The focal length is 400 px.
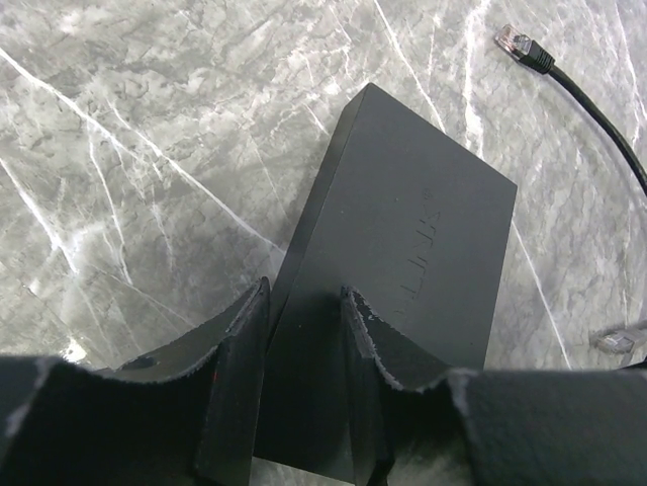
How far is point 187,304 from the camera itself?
0.152 m

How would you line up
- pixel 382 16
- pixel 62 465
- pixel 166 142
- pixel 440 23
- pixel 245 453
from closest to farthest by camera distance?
pixel 62 465
pixel 245 453
pixel 166 142
pixel 382 16
pixel 440 23

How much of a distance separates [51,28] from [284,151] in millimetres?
100

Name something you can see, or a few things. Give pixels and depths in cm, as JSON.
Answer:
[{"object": "switch", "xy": [404, 238], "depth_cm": 17.0}]

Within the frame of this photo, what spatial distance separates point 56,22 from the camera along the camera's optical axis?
0.491 ft

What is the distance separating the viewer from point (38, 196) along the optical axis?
0.137 metres

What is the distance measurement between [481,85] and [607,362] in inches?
7.81

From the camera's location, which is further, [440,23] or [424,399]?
[440,23]

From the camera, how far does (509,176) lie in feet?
0.812

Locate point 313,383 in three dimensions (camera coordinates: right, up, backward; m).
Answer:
(-0.003, -0.049, -0.142)

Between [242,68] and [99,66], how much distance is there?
2.30 inches

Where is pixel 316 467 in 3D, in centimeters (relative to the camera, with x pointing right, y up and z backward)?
(-0.2, -7.8, -13.8)

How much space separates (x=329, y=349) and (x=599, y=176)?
0.878 ft

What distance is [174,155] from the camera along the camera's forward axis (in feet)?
0.525

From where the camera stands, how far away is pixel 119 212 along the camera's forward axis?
0.484 ft

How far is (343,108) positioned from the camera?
0.659ft

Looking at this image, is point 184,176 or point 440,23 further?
point 440,23

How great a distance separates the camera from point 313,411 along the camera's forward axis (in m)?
0.140
